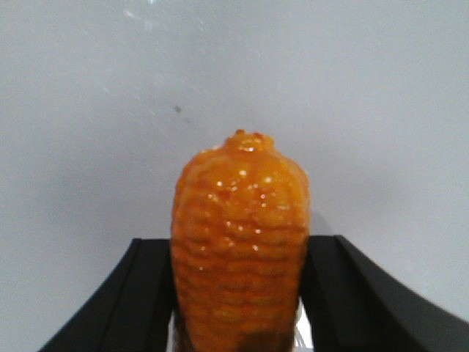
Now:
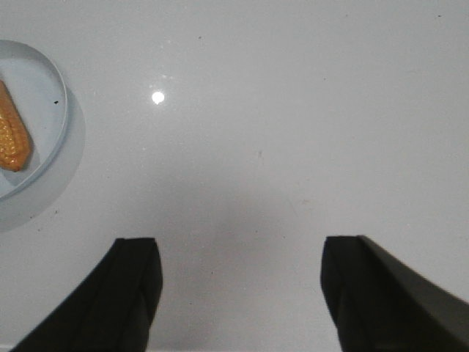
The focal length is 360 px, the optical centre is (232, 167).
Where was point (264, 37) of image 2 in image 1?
[352, 106]
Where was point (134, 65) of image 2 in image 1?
[38, 176]
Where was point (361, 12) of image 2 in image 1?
out of view
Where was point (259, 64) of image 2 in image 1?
[335, 188]
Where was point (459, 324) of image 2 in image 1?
on the gripper
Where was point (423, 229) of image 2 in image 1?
out of view
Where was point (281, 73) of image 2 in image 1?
[390, 216]
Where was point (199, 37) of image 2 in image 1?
[189, 102]
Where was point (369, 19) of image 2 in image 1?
out of view
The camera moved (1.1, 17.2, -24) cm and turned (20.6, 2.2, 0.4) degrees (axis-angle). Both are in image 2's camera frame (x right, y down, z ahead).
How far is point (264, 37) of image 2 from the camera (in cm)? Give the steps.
In image 1: (352, 106)
Lens distortion: small
Without the rotation = (352, 106) rotated by (-20.6, -2.2, -0.4) degrees = (337, 236)
Shift in y = 236 - 37 = 199 px
Pixels from centre = 236 - 167 = 69 px
Depth = (focal length × move down - pixels from centre × move ahead) / shift = (360 × 17.2 - 69 × (-24)) / 199 = (6192 - (-1656)) / 199 = 7848 / 199 = 39.4 cm
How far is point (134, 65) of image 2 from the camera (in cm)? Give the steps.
In image 1: (38, 176)
Lens distortion: small
Without the rotation = (38, 176) rotated by (-20.6, -2.2, -0.4) degrees = (4, 316)
Shift in y = 316 - 65 = 251 px
Pixels from centre = 316 - 167 = 149 px
Depth = (focal length × move down - pixels from centre × move ahead) / shift = (360 × 17.2 - 149 × (-24)) / 251 = (6192 - (-3576)) / 251 = 9768 / 251 = 38.9 cm
